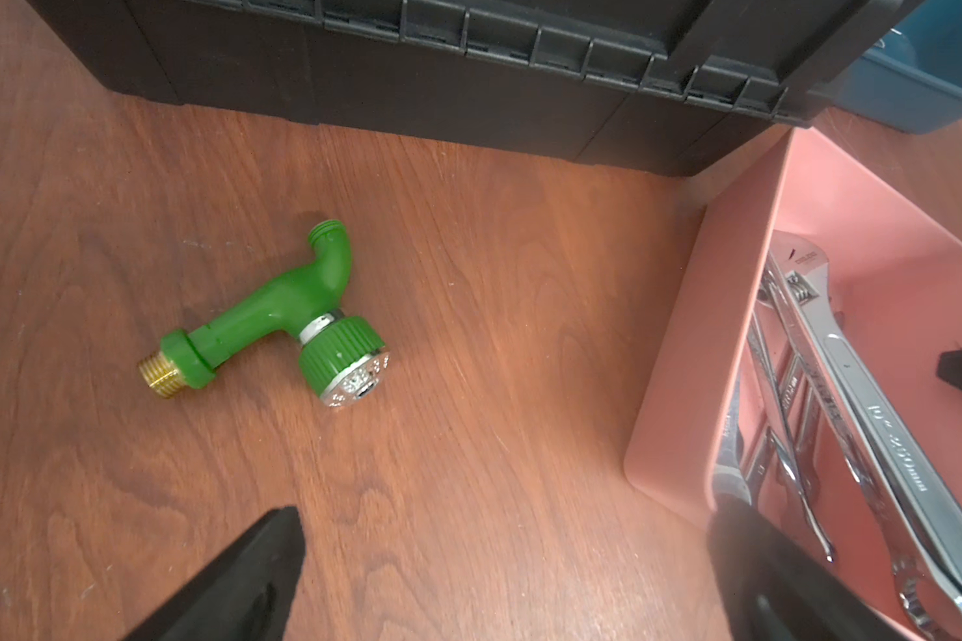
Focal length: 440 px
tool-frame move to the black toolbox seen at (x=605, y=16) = Right: 4.2 cm, then up: 9.2 cm, then forward: 16.3 cm
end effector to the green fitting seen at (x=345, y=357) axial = 9.9 cm
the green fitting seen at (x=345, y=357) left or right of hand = Left
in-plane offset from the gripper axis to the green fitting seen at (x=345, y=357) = Left: 7.7 cm, then down: 3.9 cm
